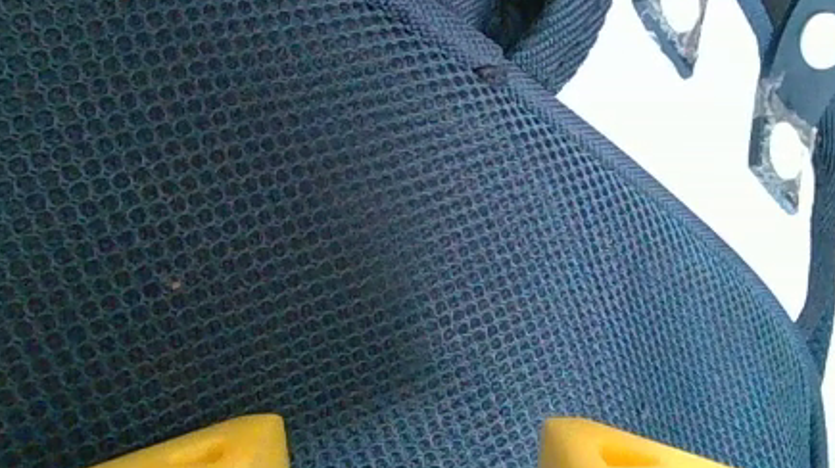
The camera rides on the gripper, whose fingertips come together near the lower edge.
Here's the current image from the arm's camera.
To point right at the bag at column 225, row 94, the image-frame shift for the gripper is up.
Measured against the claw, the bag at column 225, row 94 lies left.
